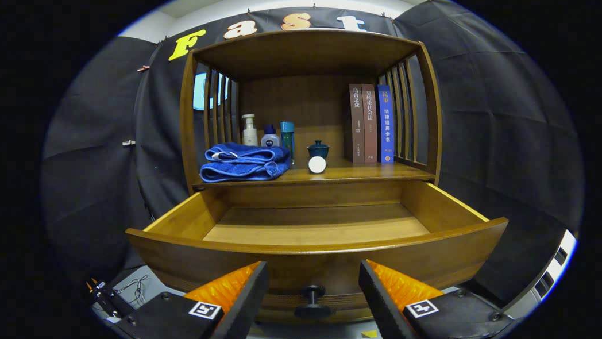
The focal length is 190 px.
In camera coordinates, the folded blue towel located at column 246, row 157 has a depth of 38.9 centimeters.
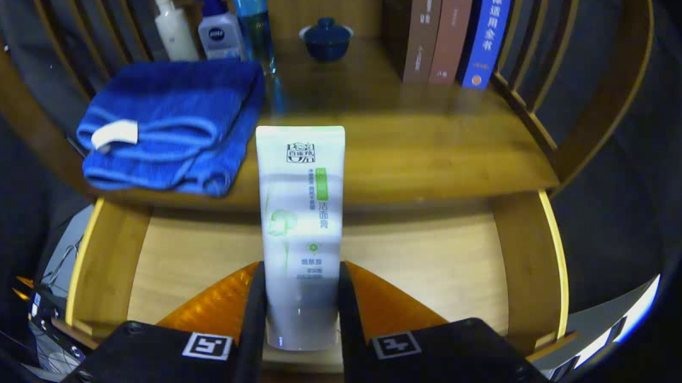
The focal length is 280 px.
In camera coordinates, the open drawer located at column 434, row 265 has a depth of 32.4 centimeters.
